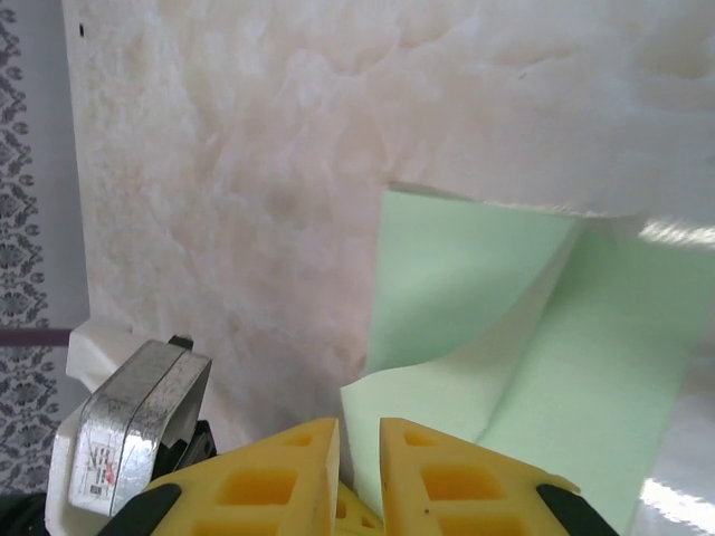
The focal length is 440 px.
Euclidean distance to the pale green paper sheet seen at 582,412 from fingertips: 6.3 centimetres
